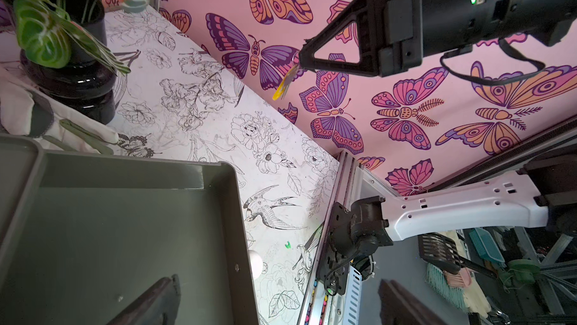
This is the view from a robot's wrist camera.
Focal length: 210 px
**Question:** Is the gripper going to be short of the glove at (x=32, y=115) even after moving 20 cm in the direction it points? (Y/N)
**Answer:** Y

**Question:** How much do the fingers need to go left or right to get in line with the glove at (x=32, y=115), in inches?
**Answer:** 14.4 in left

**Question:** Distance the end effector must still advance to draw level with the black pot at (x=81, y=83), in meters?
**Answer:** 0.266 m

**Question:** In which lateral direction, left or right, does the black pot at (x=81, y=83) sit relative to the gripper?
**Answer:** left

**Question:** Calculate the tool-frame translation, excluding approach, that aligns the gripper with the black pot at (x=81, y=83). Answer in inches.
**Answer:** 11.3 in left / 2.1 in up

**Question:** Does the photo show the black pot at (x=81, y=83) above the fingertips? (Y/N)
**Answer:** Y

